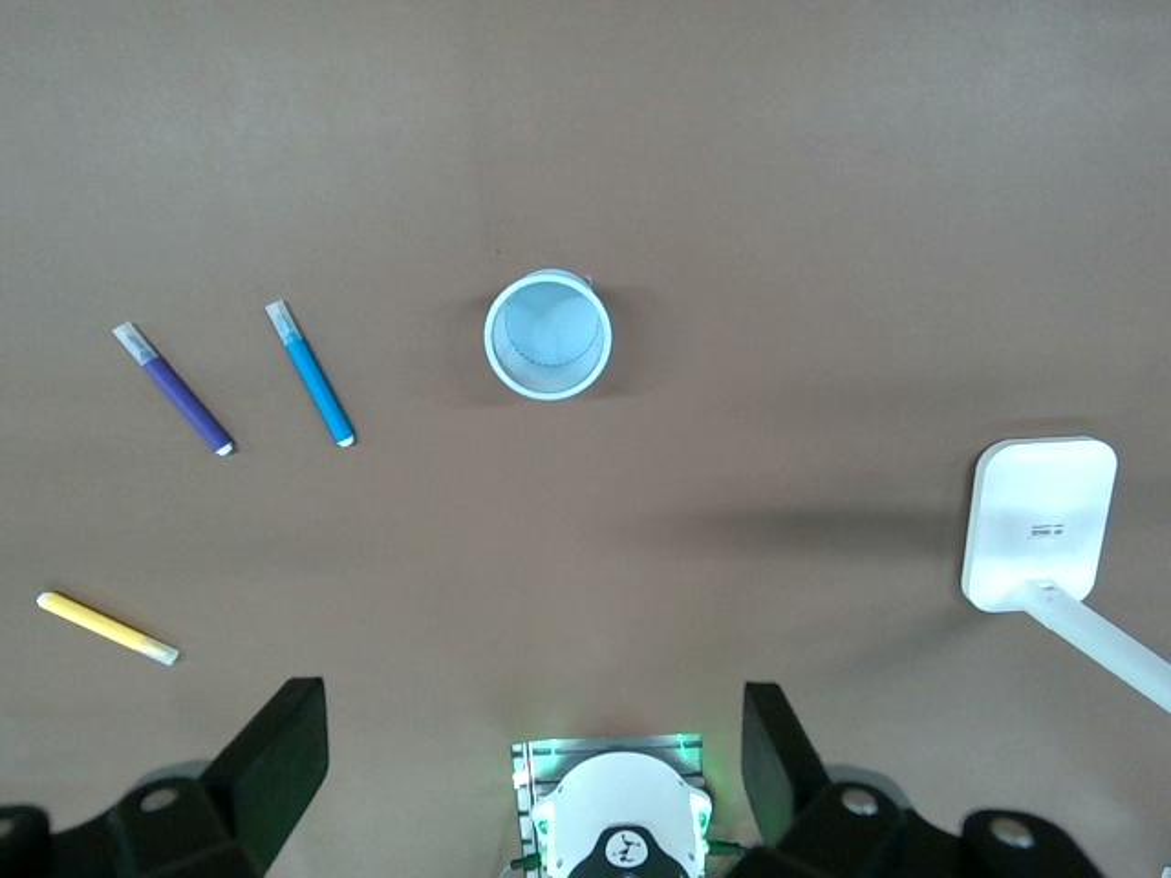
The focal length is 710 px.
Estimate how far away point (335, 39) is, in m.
0.527
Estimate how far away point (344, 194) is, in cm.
56.2
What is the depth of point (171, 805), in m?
0.104
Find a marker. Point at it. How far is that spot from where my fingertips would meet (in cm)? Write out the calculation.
Where the fingertips would meet: pixel (543, 699), depth ≈ 16.4 cm
Marker: pixel (132, 339), depth ≈ 58.9 cm
Forward = object depth - fingertip depth = 58.9 - 16.4 = 42.5 cm
Right of the fingertips ≈ -37.3 cm
Down from the fingertips ≈ -14.6 cm
Distance = sqrt(forward^2 + right^2 + down^2) = sqrt(42.5^2 + (-37.3)^2 + (-14.6)^2) = 58.4 cm
